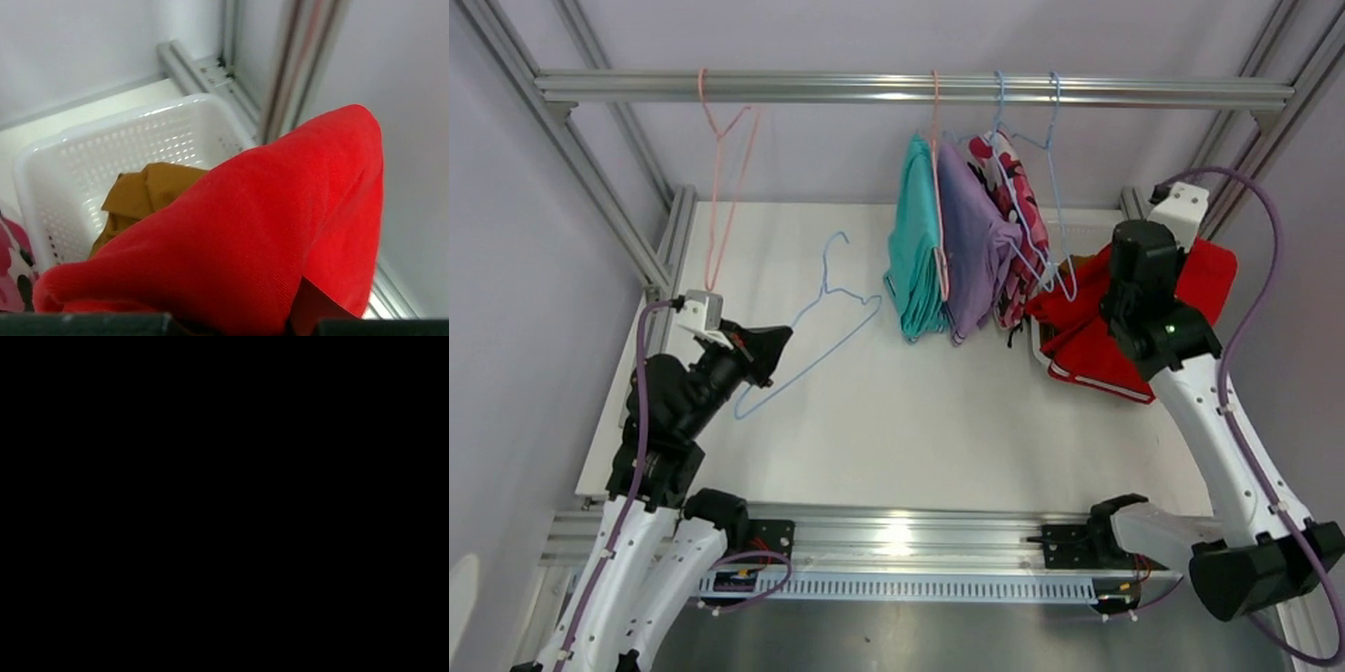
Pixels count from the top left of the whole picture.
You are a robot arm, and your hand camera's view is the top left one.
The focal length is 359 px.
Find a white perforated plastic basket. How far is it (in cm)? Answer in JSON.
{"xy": [91, 162], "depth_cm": 44.9}
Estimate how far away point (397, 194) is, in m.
0.45
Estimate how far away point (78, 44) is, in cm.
51.4
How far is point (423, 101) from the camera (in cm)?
35.9
